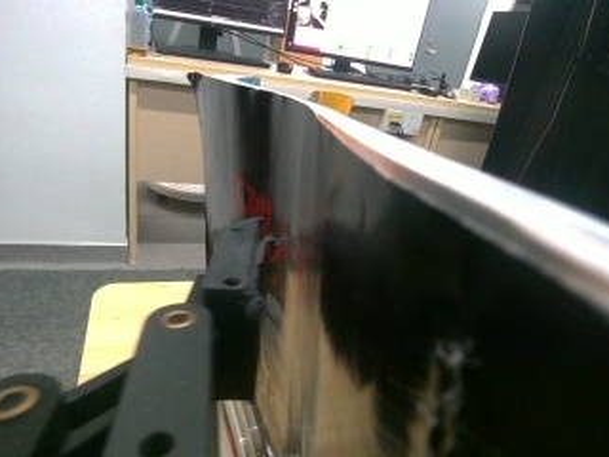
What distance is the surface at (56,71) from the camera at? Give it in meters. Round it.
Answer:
about 1.19 m
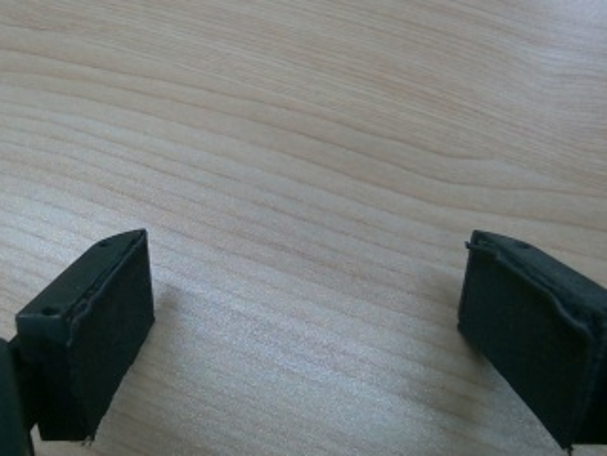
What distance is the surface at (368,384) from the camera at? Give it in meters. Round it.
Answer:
about 0.10 m
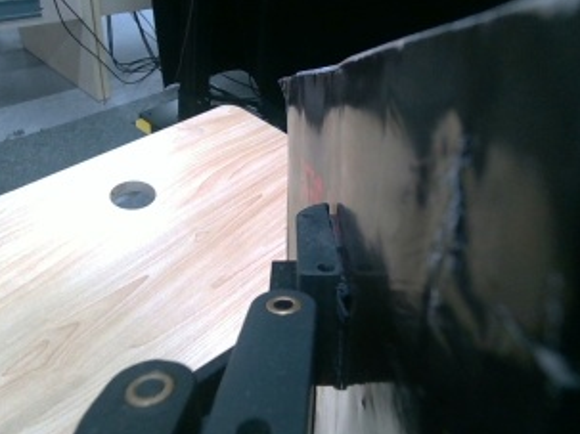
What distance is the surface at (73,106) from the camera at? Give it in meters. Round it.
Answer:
about 1.60 m
